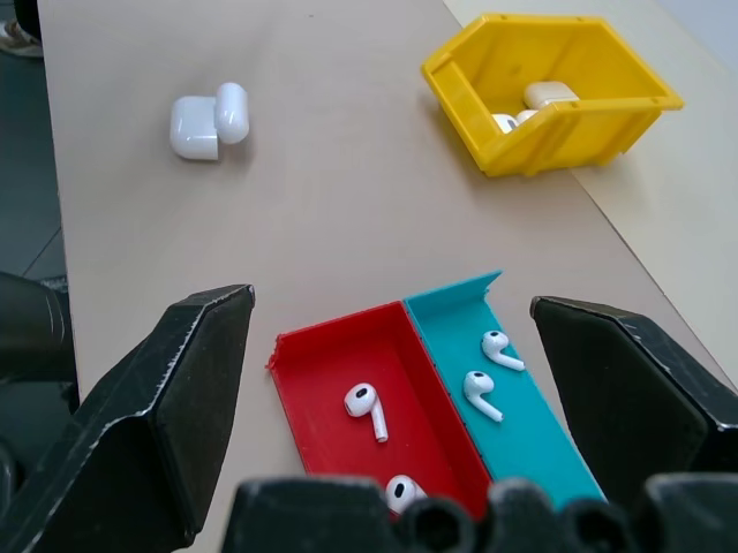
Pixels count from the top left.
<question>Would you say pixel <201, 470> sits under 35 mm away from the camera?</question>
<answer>no</answer>
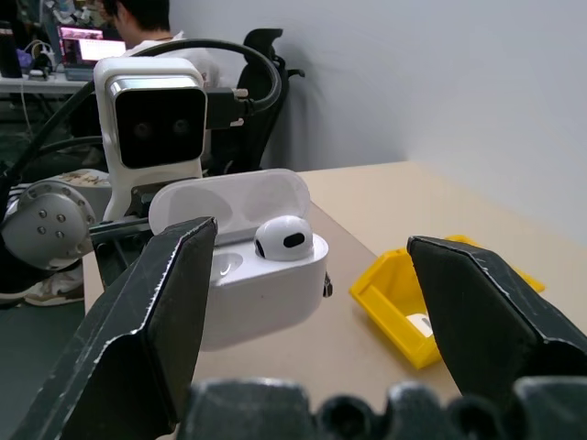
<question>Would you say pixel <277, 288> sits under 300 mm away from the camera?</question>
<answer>yes</answer>
